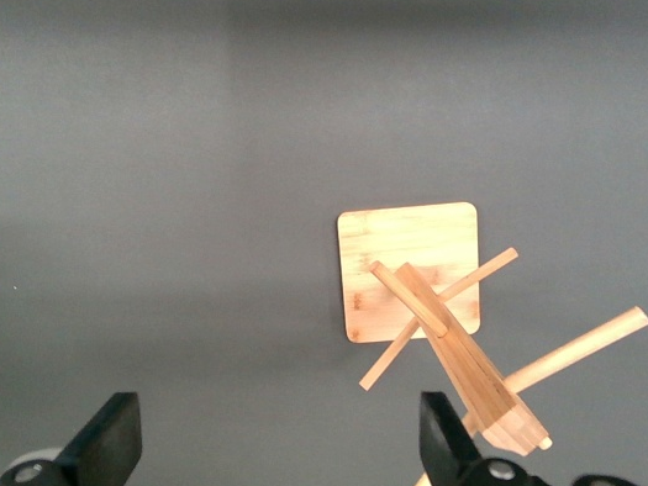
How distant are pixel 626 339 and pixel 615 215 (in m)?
0.157

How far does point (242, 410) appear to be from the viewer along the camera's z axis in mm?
611

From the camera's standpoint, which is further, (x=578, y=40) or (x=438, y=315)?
(x=578, y=40)

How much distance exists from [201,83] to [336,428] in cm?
45.8

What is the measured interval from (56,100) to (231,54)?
0.705ft

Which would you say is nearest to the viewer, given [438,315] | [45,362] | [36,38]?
[438,315]

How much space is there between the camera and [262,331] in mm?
593

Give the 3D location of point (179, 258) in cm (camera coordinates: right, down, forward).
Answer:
(-17.7, 1.9, 57.6)

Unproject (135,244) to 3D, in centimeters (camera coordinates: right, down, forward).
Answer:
(-23.1, 0.2, 57.3)

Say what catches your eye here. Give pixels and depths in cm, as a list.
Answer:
- rack (410, 268): 54.9 cm

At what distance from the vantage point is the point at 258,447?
24.39 inches

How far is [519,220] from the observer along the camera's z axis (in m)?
0.575

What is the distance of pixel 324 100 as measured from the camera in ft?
1.798

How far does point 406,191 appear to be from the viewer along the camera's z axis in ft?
1.858

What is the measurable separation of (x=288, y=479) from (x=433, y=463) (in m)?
0.559

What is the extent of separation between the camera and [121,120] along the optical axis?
1.799ft

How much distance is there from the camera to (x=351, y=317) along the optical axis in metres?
0.582

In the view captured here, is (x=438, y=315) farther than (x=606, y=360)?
No
